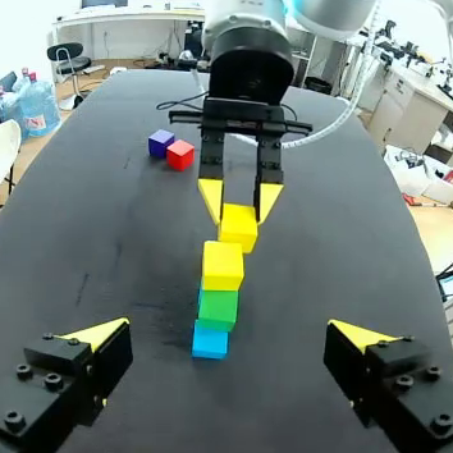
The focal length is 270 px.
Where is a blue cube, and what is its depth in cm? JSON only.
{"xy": [210, 344], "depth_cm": 22.1}
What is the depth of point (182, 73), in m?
0.648
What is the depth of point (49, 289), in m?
0.253
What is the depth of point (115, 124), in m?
0.459
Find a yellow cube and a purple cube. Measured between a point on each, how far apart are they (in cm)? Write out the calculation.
Yellow cube: pixel (238, 225), depth ≈ 22.5 cm
Purple cube: pixel (161, 140), depth ≈ 39.0 cm
Gap across the image ≈ 17.1 cm
Depth gap = 39.0 - 22.5 = 16.5 cm
Distance = √(gap across the image² + depth gap²) = √(17.1² + 16.5²) = 23.8 cm
